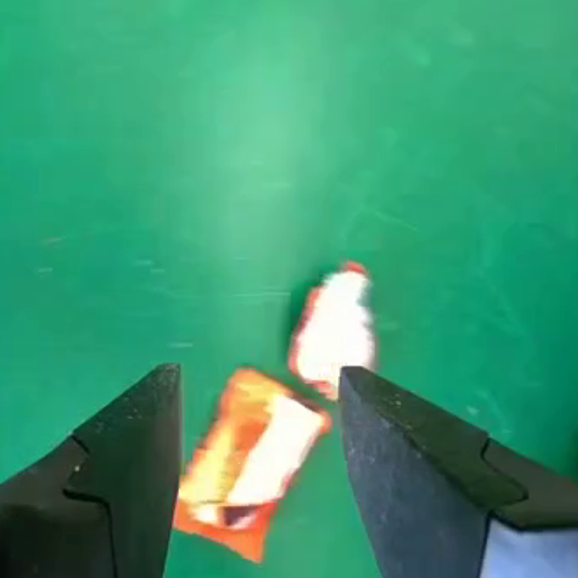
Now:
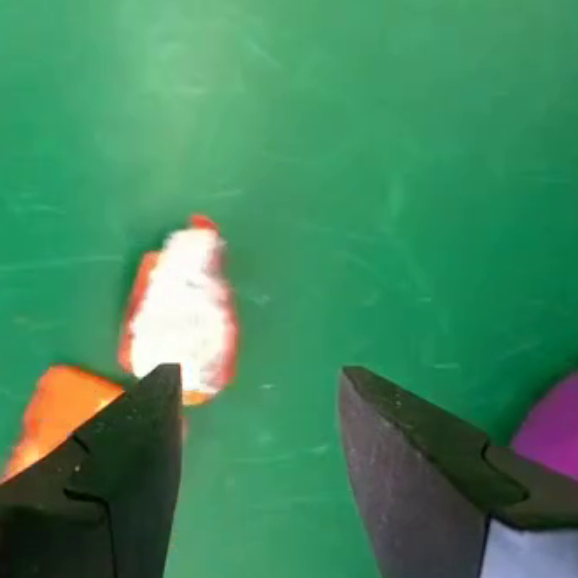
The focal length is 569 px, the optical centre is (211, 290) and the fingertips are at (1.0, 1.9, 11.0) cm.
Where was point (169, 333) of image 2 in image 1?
[329, 345]
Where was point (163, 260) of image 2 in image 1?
[324, 293]
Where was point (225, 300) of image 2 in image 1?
[368, 324]
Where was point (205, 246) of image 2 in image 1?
[360, 284]
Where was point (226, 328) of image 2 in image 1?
[369, 345]
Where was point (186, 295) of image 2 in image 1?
[340, 319]
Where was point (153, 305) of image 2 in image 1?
[315, 325]
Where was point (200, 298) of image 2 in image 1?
[350, 322]
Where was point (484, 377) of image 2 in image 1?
[564, 395]
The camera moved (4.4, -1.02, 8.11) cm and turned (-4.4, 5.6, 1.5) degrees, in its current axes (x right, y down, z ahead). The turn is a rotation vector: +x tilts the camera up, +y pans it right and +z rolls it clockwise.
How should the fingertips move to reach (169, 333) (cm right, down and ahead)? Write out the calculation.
In image 1: (329, 345)
Lens distortion: small
Without the rotation = (329, 345) rotated by (4.4, -5.6, -1.5) degrees = (272, 298)
Shift in x = 272 - 169 = 103 px
Pixels from centre = 272 - 211 = 61 px
Depth = (focal length × move right - pixels from centre × move ahead) / shift = (569 × 4.4 - 61 × 8.11) / 103 = (2503.6 - 494.71) / 103 = 2008.89 / 103 = 19.5 cm
Right of the camera = (x - centre x) × depth / focal length = (169 - 211) × 19.5 / 569 = -1.4 cm
Down from the camera = (y - centre y) × depth / focal length = (333 - 290) × 19.5 / 569 = 1.5 cm
Offset = (right, down, depth) - fingertips = (-1.4, 1.5, 19.5) - (1.0, 1.9, 11.0) = (-2.4, -0.4, 8.5) cm
Between the fingers? no
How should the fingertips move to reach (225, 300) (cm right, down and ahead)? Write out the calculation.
In image 1: (368, 324)
Lens distortion: small
Without the rotation = (368, 324) rotated by (4.4, -5.6, -1.5) degrees = (310, 277)
Shift in x = 310 - 225 = 85 px
Pixels from centre = 310 - 211 = 99 px
Depth = (focal length × move right - pixels from centre × move ahead) / shift = (569 × 4.4 - 99 × 8.11) / 85 = (2503.6 - 802.89) / 85 = 1700.71 / 85 = 20.0 cm
Right of the camera = (x - centre x) × depth / focal length = (225 - 211) × 20.0 / 569 = 0.5 cm
Down from the camera = (y - centre y) × depth / focal length = (300 - 290) × 20.0 / 569 = 0.4 cm
Offset = (right, down, depth) - fingertips = (0.5, 0.4, 20.0) - (1.0, 1.9, 11.0) = (-0.5, -1.5, 9.0) cm
Between the fingers? no
